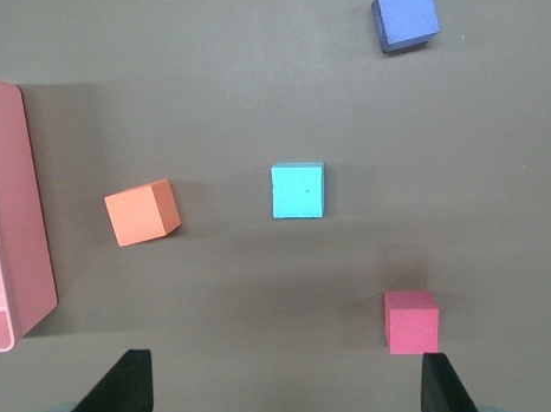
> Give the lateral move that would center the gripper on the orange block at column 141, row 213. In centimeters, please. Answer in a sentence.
Lining my fingers up with the orange block at column 141, row 213 takes a sideways move of 19.8 cm left.
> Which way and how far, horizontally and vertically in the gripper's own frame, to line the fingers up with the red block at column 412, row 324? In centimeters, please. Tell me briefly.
You'd move 12.3 cm right and 13.5 cm down.
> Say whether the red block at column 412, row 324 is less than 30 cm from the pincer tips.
no
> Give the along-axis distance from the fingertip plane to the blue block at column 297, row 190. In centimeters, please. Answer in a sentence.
In the gripper's forward direction, the gap from the tips to the blue block at column 297, row 190 measures 36.9 cm.
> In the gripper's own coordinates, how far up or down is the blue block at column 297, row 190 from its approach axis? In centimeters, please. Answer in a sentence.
The TCP, moving up or down in the tool frame to center on the blue block at column 297, row 190, needs to go 2.8 cm up.
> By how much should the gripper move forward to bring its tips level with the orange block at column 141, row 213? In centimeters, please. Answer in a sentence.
Ignoring sideways offset, the orange block at column 141, row 213 is ahead of the fingertips along the gripper's axis by 37.5 cm.
